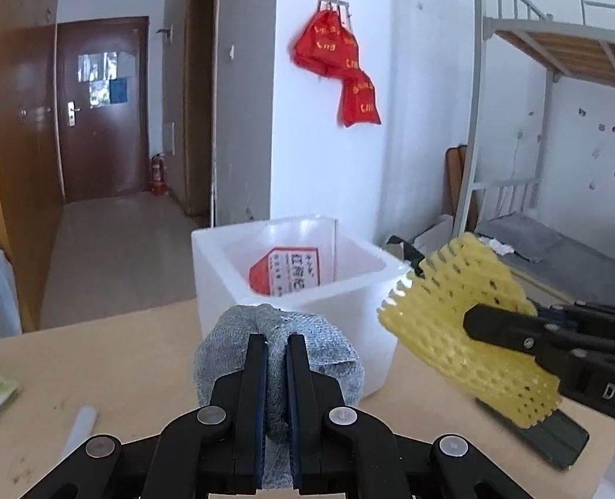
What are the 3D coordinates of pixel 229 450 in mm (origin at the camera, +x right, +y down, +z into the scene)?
(-16, 45, 70)

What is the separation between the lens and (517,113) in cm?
199.2

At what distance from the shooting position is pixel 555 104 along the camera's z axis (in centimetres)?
173.8

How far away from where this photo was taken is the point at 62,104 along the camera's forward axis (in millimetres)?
2869

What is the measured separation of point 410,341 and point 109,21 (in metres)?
4.155

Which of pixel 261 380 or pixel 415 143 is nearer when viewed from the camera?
pixel 261 380

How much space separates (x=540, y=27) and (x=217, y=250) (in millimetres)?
1471

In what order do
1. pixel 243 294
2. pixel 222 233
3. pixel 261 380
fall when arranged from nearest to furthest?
pixel 261 380
pixel 243 294
pixel 222 233

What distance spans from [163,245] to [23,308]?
1276 millimetres

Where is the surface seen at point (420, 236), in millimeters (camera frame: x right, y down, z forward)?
(713, -78, 2175)

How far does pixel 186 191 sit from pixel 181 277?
3.956 ft

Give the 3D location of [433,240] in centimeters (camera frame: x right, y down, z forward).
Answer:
(81.6, -5.8, 222.9)

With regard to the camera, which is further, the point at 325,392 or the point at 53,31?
the point at 53,31

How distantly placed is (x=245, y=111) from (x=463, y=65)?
1570 millimetres

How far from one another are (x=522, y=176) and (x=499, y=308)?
2396 millimetres

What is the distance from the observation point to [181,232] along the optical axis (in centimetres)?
271.4

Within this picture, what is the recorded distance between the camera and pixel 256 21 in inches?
59.54

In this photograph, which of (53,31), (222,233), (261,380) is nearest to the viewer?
(261,380)

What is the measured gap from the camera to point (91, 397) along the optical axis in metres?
0.335

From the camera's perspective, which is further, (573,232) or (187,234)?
(187,234)

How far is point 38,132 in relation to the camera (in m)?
2.016

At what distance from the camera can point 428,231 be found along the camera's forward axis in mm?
2219

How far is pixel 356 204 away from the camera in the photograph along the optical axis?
2.029m
